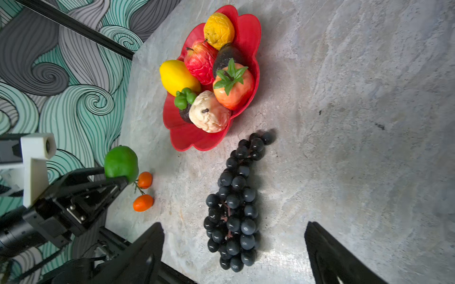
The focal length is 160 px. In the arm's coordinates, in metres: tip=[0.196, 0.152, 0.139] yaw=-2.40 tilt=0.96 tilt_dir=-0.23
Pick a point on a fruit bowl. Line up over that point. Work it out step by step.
Fruit bowl: pixel (187, 135)
Where the gripper would land: (300, 208)
Error right in the image ≈ -0.197 m
Error up in the image ≈ 0.119 m
Image right, in the arm's axes = (cos(yaw), sin(yaw)) = (cos(-2.40), sin(-2.40)) = (-0.737, -0.675)
Image up, in the arm's axes = (-sin(yaw), cos(yaw)) = (0.675, -0.737)
Move = error right × image right + error up × image up = -0.197 × (-0.737, -0.675) + 0.119 × (0.675, -0.737) = (0.226, 0.045) m
New position = tip + move = (0.196, 0.152) + (0.226, 0.045) = (0.422, 0.197) m
Distance to move = √(0.226² + 0.045²) = 0.230 m
Lined up already (within 0.02 m)? 0.230 ≥ 0.02, so no
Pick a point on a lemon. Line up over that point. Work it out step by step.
Lemon: pixel (218, 28)
Where the gripper would land: (300, 208)
Error right in the image ≈ -0.082 m
Error up in the image ≈ 0.264 m
Image right, in the arm's axes = (cos(yaw), sin(yaw)) = (cos(-2.40), sin(-2.40)) = (-0.737, -0.675)
Image up, in the arm's axes = (-sin(yaw), cos(yaw)) = (0.675, -0.737)
Move = error right × image right + error up × image up = -0.082 × (-0.737, -0.675) + 0.264 × (0.675, -0.737) = (0.239, -0.139) m
New position = tip + move = (0.196, 0.152) + (0.239, -0.139) = (0.435, 0.013) m
Distance to move = √(0.239² + (-0.139)²) = 0.276 m
Lined up already (within 0.02 m)? 0.276 ≥ 0.02, so no
